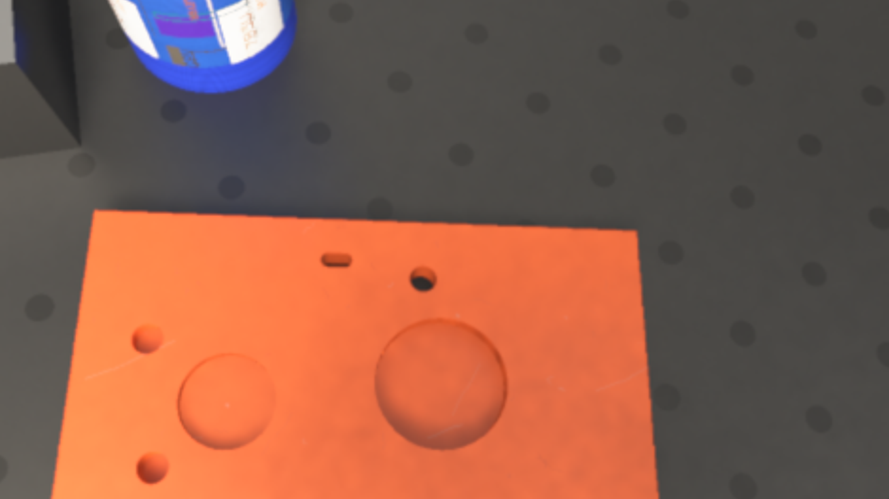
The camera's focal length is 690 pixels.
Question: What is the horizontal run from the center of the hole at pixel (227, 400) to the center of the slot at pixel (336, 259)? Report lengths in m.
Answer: 0.058 m

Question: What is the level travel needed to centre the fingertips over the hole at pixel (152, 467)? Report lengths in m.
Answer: 0.077 m

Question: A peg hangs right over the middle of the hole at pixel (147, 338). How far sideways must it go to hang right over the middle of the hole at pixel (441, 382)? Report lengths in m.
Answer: 0.095 m

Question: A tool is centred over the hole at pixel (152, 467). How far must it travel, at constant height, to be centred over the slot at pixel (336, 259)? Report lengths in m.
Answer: 0.087 m

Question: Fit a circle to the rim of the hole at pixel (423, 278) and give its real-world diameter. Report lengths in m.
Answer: 0.009 m

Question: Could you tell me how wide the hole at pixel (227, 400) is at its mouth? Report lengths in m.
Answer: 0.031 m

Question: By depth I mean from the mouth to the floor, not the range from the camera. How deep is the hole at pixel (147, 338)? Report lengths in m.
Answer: 0.005 m

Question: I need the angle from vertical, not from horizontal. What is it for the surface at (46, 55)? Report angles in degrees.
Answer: 0°

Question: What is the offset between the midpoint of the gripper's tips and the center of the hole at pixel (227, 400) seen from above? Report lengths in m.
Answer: 0.068 m

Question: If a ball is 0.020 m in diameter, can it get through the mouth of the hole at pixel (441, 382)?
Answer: yep

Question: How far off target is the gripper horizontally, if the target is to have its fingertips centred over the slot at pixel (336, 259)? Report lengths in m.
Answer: 0.093 m

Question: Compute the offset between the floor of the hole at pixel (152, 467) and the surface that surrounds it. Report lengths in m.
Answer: 0.007 m

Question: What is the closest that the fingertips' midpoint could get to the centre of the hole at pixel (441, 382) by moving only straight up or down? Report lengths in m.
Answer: 0.052 m

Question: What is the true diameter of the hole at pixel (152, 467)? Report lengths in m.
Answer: 0.010 m

